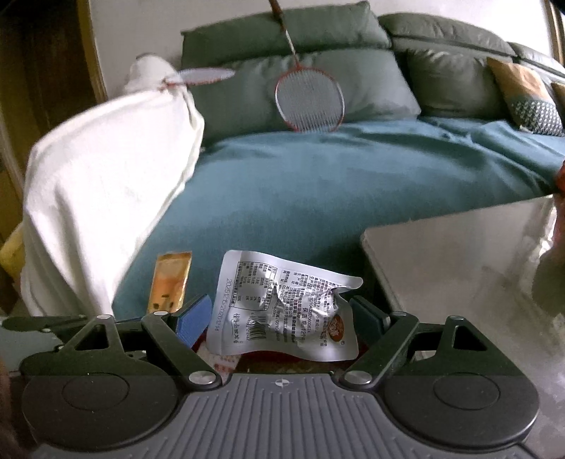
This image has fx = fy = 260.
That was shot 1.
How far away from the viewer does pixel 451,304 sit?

189 millimetres

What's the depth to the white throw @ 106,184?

311 millimetres

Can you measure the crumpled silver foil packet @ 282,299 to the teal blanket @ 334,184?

281 millimetres

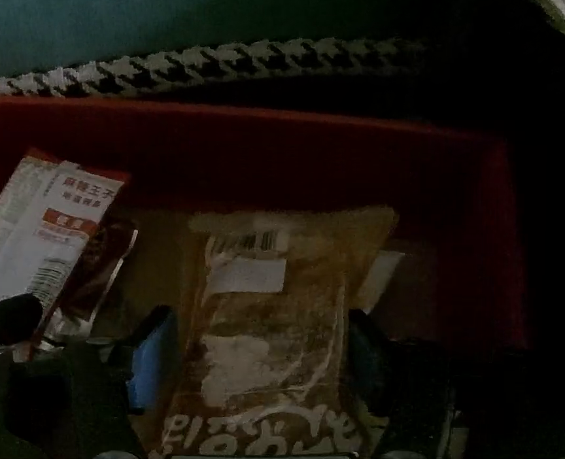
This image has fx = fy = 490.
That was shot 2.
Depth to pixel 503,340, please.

151 millimetres

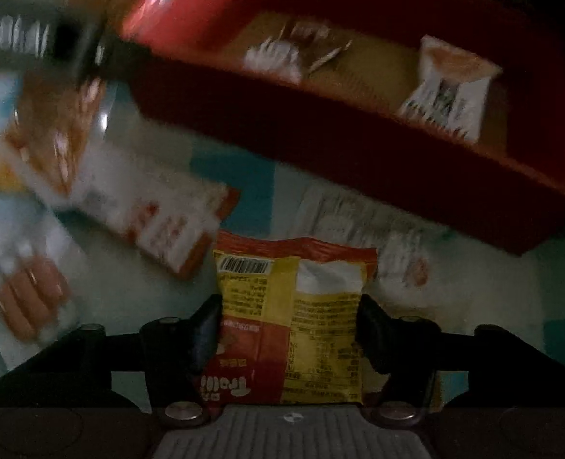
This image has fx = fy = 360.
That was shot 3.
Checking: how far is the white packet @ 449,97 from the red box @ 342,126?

104 millimetres

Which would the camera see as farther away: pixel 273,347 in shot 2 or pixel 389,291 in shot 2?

pixel 389,291 in shot 2

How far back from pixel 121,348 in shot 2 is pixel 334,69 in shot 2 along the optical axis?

146 millimetres

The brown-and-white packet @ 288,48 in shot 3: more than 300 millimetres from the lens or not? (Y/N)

N

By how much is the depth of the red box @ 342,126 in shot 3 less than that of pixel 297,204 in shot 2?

64 millimetres

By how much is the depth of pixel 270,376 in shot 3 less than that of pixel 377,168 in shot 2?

92 millimetres

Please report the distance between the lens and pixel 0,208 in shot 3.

212 millimetres

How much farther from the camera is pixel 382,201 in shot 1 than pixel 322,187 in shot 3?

111 millimetres

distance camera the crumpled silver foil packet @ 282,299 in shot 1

132 millimetres

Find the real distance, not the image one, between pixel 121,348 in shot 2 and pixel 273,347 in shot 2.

48 millimetres

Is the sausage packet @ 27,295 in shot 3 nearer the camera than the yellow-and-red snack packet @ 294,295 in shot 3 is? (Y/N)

N

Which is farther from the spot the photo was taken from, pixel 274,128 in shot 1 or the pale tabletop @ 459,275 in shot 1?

pixel 274,128 in shot 1

